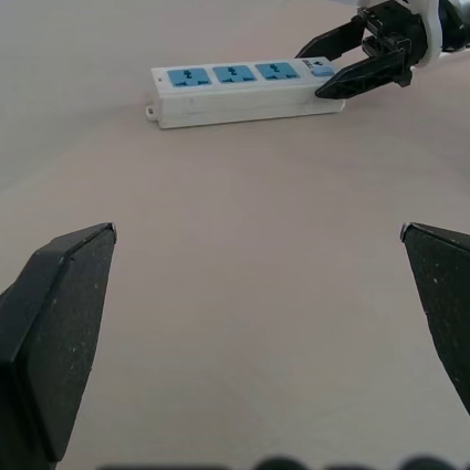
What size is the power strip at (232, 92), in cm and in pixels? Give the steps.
Actual span: about 14.5 cm
Edges: (154, 98), (318, 87)
Span in pixels = sqrt((318 - 154)^2 + (98 - 87)^2) = 164 px
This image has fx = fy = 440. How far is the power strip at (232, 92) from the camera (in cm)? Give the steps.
Depth = focal length * actual span / span in pixels = 440 * 14.5 / 164 = 38.9 cm
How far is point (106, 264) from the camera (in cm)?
9.6
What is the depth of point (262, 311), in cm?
23.4
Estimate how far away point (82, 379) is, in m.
0.078
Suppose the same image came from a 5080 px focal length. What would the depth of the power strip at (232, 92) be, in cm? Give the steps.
Depth = focal length * actual span / span in pixels = 5080 * 14.5 / 164 = 449.1 cm
